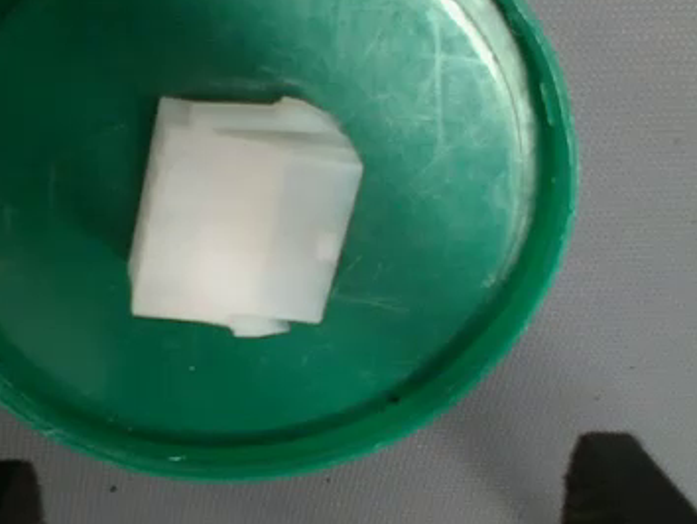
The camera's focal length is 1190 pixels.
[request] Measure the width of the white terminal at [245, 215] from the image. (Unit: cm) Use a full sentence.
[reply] The white terminal at [245, 215] has a width of 3 cm.
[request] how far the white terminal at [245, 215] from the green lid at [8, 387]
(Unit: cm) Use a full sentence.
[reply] Taking depth into account, the white terminal at [245, 215] and the green lid at [8, 387] are 4 cm apart.
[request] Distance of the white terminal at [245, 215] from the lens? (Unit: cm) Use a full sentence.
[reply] The camera sees the white terminal at [245, 215] at a depth of 15 cm.
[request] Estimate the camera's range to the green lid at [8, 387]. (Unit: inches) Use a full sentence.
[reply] The camera sees the green lid at [8, 387] at a depth of 6 in.
